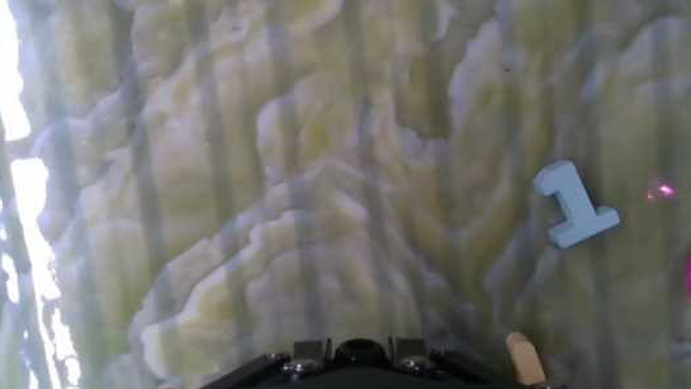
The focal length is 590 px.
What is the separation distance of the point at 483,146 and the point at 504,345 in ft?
0.37

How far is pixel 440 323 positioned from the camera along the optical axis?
1.074ft

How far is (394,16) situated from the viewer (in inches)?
11.99

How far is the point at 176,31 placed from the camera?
308 mm

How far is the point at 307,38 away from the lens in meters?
0.31

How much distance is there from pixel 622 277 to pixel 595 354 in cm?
4.6

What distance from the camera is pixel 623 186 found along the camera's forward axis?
1.031 feet

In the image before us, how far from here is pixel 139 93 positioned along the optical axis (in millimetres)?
313

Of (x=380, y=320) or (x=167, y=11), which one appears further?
(x=380, y=320)

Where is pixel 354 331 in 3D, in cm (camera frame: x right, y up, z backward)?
(0.5, -7.6, -33.0)

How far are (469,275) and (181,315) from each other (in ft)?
0.53

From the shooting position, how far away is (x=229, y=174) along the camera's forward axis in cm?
31.8

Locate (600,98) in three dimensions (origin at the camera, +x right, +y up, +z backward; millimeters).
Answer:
(136, 51, -308)

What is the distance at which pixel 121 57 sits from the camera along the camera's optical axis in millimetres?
311

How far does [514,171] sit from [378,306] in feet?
0.35

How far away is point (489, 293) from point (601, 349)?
71 millimetres

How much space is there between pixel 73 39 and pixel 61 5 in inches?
0.69

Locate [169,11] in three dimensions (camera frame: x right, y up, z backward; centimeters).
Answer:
(-9.0, 9.4, -30.7)

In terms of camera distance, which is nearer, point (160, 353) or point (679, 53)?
point (679, 53)

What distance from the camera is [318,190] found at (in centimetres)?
31.8
